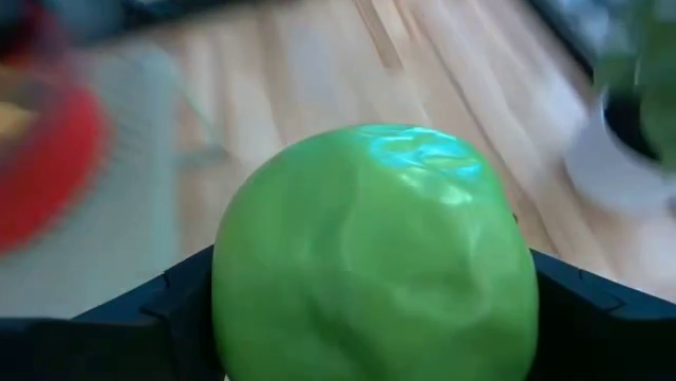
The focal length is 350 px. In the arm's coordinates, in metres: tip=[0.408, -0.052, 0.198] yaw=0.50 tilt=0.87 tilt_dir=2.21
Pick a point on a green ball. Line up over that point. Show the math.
Green ball: at (374, 289)
Going straight down, the gripper lands at: (369, 247)
Error right in the picture ≈ 0.004 m
Error up in the picture ≈ -0.024 m
Picture right, in the arm's axes = (cos(yaw), sin(yaw)) = (cos(0.50), sin(0.50)) = (0.878, 0.479)
Picture up, in the arm's axes = (-sin(yaw), cos(yaw)) = (-0.479, 0.878)
Move = error right · picture right + error up · picture up = 0.004 · (0.878, 0.479) + (-0.024) · (-0.479, 0.878) = (0.015, -0.019) m
New position = tip + move = (0.408, -0.052) + (0.015, -0.019) = (0.423, -0.071) m
Length of the move = √(0.015² + (-0.019)²) = 0.024 m
Lined up before the move (within 0.02 m)? 0.024 ≥ 0.02, so no
